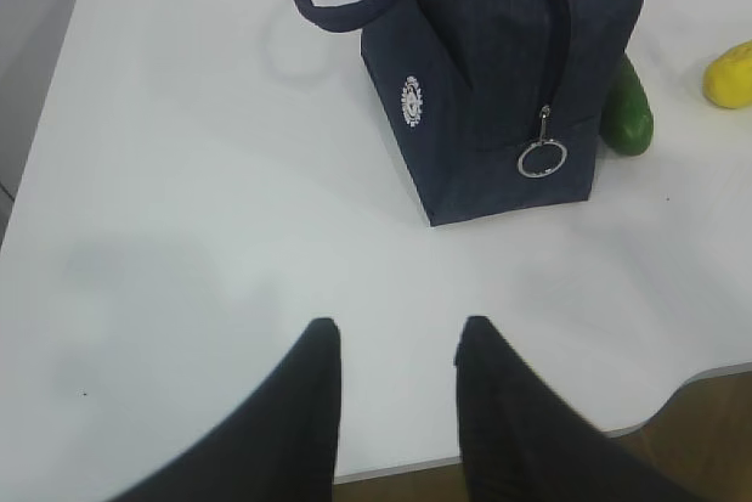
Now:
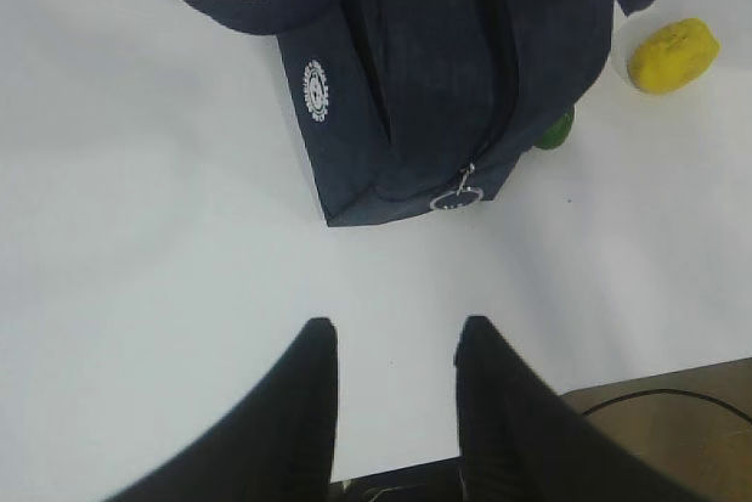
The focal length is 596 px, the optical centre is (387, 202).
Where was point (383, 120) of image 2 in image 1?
[461, 65]
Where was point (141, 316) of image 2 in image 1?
[266, 306]
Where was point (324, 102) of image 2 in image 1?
[419, 104]
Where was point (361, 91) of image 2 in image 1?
[443, 60]
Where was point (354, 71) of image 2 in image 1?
[436, 48]
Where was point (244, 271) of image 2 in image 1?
[356, 268]
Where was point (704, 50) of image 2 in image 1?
out of view
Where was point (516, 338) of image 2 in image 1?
[632, 320]
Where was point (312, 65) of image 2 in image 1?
[407, 81]
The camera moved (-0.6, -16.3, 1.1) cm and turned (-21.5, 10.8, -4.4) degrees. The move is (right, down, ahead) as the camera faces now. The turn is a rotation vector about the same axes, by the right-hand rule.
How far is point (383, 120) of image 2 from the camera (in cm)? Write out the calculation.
In image 1: (461, 65)
Lens distortion: small
Without the rotation = (461, 65) rotated by (21.5, -10.8, 4.4) degrees = (372, -202)
Parallax in y = -202 − 120 = -322 px
Pixels from centre = -202 − 202 = -404 px
Depth = (focal length × move down − pixels from centre × move ahead) ÷ parallax = (596 × (-16.3) − (-404) × 1.1) ÷ (-322) = (-9714.8 − (-444.4)) ÷ (-322) = -9270.4 ÷ (-322) = 28.8 cm
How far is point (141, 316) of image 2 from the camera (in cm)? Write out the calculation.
In image 1: (266, 306)
Lens distortion: small
Without the rotation = (266, 306) rotated by (21.5, -10.8, 4.4) degrees = (141, 64)
Parallax in y = 64 − 316 = -252 px
Pixels from centre = 64 − 202 = -138 px
Depth = (focal length × move down − pixels from centre × move ahead) ÷ parallax = (596 × (-16.3) − (-138) × 1.1) ÷ (-252) = (-9714.8 − (-151.8)) ÷ (-252) = -9563 ÷ (-252) = 37.9 cm
